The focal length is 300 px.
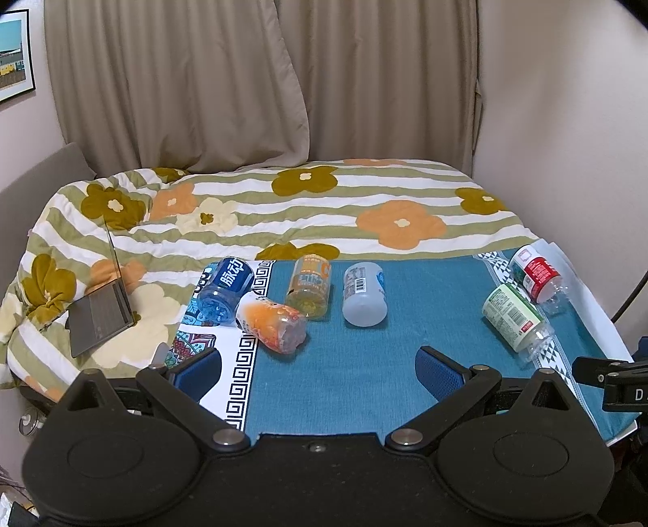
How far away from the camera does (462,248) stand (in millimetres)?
806

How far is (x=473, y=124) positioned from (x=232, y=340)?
4.974ft

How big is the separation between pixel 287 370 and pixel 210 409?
10.9 centimetres

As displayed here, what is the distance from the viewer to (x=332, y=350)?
38.7cm

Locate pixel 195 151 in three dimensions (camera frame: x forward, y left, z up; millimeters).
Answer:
(1422, 663, 694)

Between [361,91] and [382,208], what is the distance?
0.703 metres

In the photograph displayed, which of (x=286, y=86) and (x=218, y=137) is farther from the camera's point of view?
(x=218, y=137)

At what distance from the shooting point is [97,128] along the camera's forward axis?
1129 millimetres

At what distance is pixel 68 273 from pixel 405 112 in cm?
160.9

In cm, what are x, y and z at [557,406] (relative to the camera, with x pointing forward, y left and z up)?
(6.8, -7.8, -4.1)

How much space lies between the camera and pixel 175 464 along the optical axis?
1.88 inches

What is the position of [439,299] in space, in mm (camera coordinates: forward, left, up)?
(440, -187, -29)

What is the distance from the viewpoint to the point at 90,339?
2.008 ft

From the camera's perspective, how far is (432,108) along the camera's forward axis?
4.212 feet

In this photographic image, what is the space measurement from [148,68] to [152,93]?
0.455 ft

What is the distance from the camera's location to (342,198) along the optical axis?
3.458 ft

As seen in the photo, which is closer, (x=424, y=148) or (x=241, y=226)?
(x=241, y=226)

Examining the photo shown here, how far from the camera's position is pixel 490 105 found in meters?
1.081

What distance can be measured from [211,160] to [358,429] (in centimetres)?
149.7

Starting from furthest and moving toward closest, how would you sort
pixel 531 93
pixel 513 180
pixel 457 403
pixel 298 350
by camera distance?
pixel 513 180 → pixel 531 93 → pixel 298 350 → pixel 457 403

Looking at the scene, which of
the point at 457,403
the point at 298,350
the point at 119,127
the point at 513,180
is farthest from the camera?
the point at 119,127

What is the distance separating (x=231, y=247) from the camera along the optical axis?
0.897 meters

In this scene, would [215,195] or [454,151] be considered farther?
[454,151]
